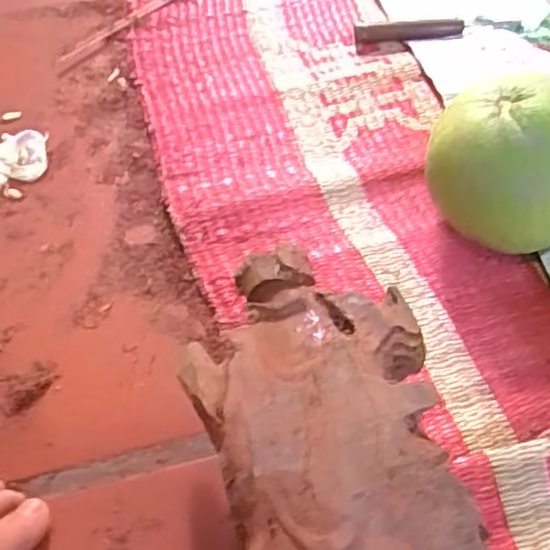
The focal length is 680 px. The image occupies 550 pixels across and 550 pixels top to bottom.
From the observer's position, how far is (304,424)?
0.380 metres

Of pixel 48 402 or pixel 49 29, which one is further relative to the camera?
pixel 49 29

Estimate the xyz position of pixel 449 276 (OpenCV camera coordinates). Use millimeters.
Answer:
(138, 2, 525)

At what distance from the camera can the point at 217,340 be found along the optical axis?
1.677 feet

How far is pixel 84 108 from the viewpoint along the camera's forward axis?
0.659 meters

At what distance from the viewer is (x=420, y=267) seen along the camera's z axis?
0.532 meters

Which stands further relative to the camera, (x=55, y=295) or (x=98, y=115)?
(x=98, y=115)

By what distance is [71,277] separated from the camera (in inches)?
21.70

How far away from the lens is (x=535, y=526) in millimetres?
419

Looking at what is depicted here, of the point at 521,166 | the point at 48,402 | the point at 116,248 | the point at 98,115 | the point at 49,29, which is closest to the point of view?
the point at 521,166

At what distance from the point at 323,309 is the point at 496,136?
0.549 feet

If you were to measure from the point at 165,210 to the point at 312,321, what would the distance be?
0.668 feet

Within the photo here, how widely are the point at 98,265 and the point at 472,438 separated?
315mm

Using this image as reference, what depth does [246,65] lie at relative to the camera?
670mm

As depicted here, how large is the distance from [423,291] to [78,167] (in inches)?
12.75

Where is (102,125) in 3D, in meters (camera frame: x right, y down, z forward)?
(-0.160, -0.139, 0.641)

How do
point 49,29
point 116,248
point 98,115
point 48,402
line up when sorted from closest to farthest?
point 48,402
point 116,248
point 98,115
point 49,29

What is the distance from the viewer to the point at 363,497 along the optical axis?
354 mm

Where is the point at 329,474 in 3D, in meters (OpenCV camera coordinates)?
(0.029, 0.105, 0.361)

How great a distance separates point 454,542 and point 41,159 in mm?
473

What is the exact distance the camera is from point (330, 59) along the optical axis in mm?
667

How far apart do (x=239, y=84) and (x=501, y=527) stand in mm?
453

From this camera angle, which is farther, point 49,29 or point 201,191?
point 49,29
